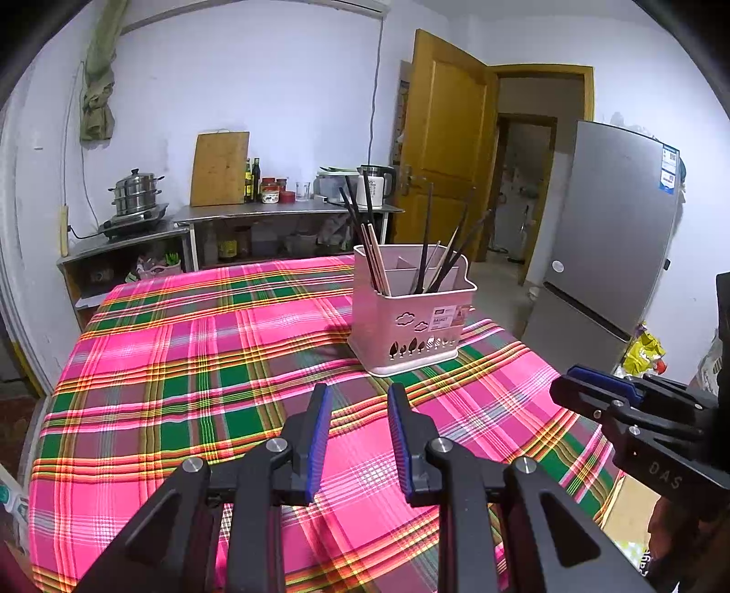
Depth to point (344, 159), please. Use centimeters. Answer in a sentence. The camera sees point (344, 159) at a depth of 164 centimeters.
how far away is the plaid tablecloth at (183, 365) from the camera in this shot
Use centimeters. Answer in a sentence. The camera sees the plaid tablecloth at (183, 365) at a depth of 32 centimeters.
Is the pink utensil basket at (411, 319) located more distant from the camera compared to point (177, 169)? No.
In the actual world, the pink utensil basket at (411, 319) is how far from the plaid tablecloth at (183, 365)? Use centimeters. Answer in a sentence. Taking depth into account, the pink utensil basket at (411, 319) and the plaid tablecloth at (183, 365) are 30 centimeters apart.
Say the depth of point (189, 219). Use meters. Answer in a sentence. Seen from the camera, point (189, 219) lies at a depth of 1.02 meters.
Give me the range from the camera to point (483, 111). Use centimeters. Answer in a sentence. Point (483, 111) has a depth from the camera of 147 centimeters.
